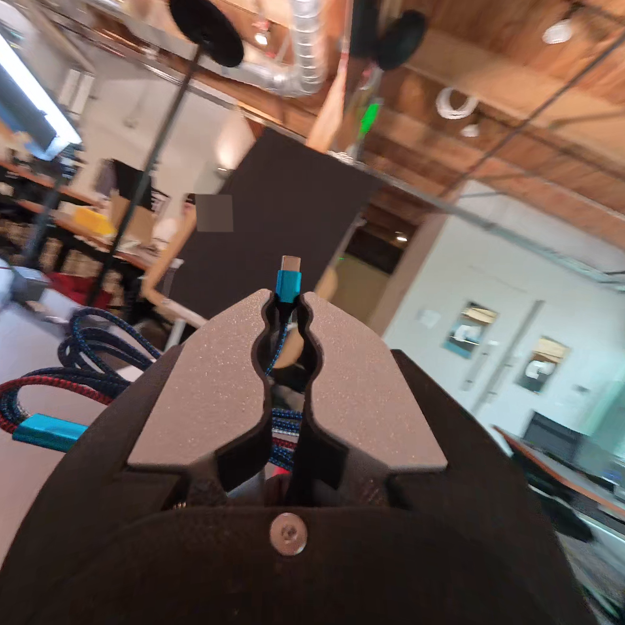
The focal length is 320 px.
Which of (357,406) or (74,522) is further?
(357,406)

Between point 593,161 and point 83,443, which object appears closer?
point 83,443

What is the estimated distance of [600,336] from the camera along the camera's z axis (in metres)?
4.76

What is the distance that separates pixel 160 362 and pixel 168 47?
453.0 cm

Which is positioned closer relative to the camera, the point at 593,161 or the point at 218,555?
the point at 218,555

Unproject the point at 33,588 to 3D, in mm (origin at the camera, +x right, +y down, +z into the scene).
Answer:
(-41, 41, 43)

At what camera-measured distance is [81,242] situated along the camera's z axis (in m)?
1.97

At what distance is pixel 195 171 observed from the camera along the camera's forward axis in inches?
188.49

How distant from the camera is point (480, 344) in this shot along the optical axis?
4.82 meters

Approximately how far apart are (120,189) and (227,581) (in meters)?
2.31

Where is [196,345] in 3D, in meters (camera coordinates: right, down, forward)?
(-0.035, 0.010, 0.092)

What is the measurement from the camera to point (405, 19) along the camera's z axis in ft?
7.85

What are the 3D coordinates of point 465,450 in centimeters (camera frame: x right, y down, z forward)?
(3.2, 2.9, 7.0)

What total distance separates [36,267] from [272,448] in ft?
9.88

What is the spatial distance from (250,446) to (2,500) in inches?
14.71

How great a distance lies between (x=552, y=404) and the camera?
4812 mm

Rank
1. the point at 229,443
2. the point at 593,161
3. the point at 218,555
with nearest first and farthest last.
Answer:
1. the point at 218,555
2. the point at 229,443
3. the point at 593,161

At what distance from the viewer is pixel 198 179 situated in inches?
189.49

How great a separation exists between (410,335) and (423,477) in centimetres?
498.2

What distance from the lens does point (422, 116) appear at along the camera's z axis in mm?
3909

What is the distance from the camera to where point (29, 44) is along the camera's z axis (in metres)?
4.10

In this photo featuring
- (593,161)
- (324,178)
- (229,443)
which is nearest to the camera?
(229,443)
